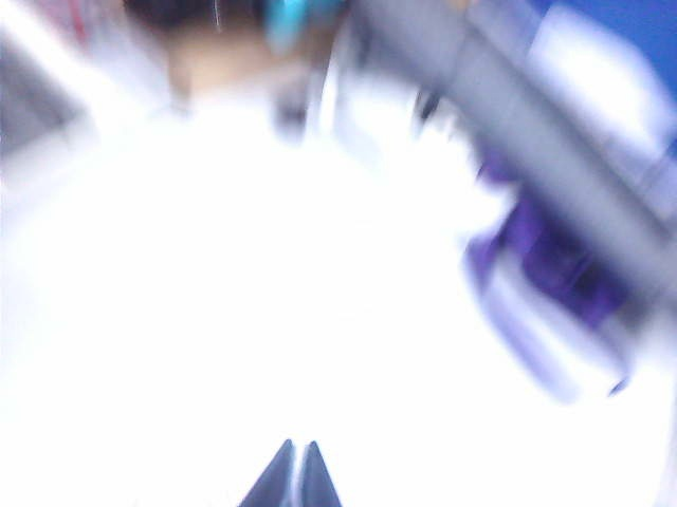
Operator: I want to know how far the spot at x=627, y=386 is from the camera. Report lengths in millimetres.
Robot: 367
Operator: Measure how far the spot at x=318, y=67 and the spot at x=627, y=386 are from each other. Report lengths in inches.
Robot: 13.8
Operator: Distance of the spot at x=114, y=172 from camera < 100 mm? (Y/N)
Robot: N
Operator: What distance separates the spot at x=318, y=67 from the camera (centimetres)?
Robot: 39.8
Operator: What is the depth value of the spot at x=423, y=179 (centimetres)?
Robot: 38.0
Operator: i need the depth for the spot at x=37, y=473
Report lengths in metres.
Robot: 0.203
